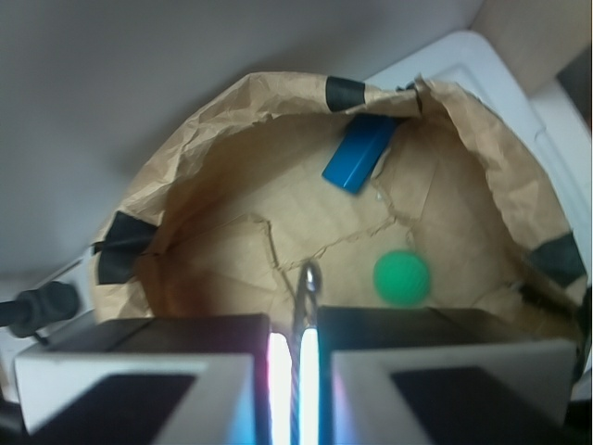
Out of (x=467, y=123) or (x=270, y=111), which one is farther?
(x=270, y=111)

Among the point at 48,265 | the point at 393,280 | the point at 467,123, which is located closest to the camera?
the point at 467,123

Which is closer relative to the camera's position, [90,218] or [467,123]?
[467,123]

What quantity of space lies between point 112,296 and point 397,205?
207mm

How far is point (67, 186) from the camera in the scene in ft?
0.664

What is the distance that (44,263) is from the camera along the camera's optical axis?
10.99 inches

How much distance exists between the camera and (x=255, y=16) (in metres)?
0.150

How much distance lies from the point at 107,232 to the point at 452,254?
237mm

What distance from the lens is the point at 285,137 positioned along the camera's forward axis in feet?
0.787

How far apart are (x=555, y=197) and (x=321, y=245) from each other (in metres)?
0.157

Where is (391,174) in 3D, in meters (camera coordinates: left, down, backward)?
(-0.087, -0.041, -0.242)

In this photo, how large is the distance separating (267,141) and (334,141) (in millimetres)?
56

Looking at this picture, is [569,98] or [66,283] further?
[66,283]

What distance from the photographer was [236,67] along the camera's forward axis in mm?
176

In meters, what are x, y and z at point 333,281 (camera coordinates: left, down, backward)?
(-0.042, 0.044, -0.248)

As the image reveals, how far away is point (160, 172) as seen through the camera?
0.544ft

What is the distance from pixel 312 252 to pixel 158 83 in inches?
6.41

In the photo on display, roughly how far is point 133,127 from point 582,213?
1.078 feet

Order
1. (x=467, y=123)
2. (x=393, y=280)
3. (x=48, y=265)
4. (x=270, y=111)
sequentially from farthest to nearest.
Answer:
(x=48, y=265) → (x=393, y=280) → (x=270, y=111) → (x=467, y=123)

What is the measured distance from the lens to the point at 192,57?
0.510 ft

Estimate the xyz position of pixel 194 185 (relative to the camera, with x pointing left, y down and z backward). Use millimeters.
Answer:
(66, -31, -229)

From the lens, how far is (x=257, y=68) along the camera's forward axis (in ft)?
0.601

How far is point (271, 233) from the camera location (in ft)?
0.848
